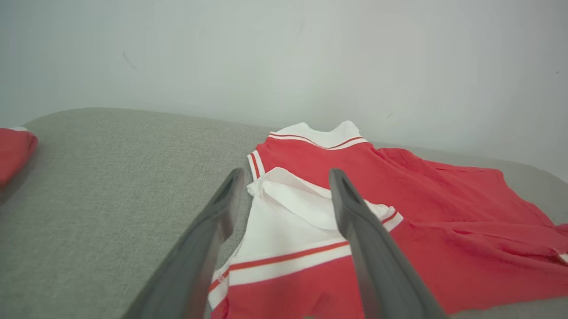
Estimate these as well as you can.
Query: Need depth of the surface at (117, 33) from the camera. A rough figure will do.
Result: 346 millimeters
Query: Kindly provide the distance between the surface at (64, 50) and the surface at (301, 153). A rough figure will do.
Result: 458 millimeters
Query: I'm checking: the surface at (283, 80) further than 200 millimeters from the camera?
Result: Yes
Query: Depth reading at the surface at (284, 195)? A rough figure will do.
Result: 191 millimeters
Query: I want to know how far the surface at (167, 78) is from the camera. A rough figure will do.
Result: 398 millimeters
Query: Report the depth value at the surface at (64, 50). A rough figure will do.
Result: 351 millimeters
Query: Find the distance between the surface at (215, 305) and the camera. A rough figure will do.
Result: 130 millimeters
